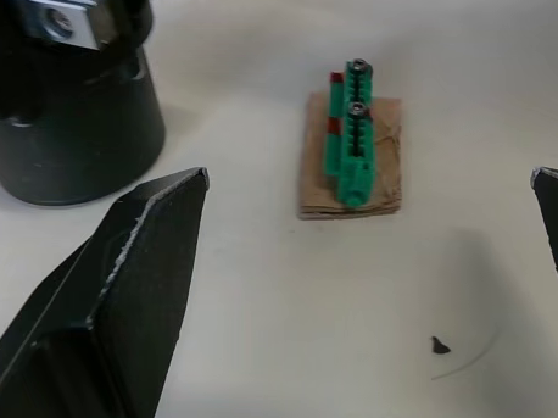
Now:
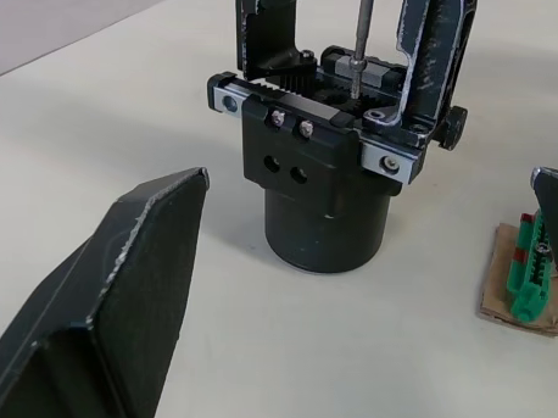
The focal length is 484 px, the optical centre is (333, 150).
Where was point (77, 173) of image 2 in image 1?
out of view
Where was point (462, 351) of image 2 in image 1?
[267, 266]
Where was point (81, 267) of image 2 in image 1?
on the gripper
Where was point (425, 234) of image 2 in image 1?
[229, 124]
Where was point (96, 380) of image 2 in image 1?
on the gripper
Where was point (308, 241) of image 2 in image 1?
[30, 165]
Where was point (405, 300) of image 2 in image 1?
hidden
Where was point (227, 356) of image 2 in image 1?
out of view
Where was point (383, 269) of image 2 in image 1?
hidden
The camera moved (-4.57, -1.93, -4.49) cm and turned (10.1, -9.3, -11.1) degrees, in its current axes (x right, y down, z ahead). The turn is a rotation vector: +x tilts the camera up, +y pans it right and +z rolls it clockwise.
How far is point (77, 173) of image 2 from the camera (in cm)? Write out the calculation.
In image 1: out of view, so can't triangulate
Depth by eye ≈ 20.6 cm
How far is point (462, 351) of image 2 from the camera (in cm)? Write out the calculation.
In image 1: (267, 266)
Lens distortion: small
Corrected for the turn = (267, 266) rotated by (-10.1, 9.3, 11.1) degrees = (314, 350)
Shift in x = 314 - 462 = -148 px
Pixels from centre = 314 - 333 = -19 px
Depth = (focal length * move right - pixels from centre * move ahead) / shift = (484 * (-4.57) - (-19) * (-4.49)) / (-148) = (-2211.88 - 85.31) / (-148) = -2297.19 / (-148) = 15.5 cm
